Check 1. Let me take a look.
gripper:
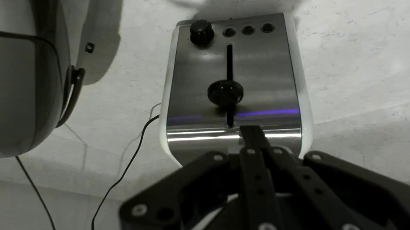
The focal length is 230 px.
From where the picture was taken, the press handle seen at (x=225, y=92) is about 20.4 cm away.
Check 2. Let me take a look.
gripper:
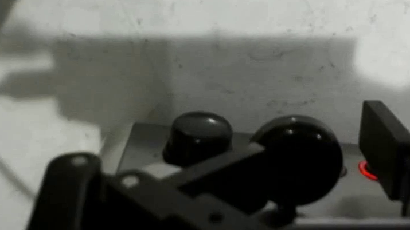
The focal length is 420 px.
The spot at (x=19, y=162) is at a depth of 23.9 cm.
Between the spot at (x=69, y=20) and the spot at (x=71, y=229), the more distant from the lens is the spot at (x=69, y=20).
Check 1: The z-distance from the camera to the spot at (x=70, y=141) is 75.2 cm.
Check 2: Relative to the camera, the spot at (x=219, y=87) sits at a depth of 21.6 cm.
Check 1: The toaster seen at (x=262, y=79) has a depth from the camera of 24.2 cm.
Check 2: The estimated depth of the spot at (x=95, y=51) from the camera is 20.8 cm.
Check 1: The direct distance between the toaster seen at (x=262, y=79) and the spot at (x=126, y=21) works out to 21.4 cm.
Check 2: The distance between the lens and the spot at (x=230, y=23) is 20.0 cm.
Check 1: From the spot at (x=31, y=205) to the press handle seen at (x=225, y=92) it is 69.4 cm.
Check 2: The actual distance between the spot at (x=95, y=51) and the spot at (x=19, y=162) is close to 8.1 cm.
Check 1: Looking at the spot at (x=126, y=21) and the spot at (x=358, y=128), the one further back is the spot at (x=358, y=128).
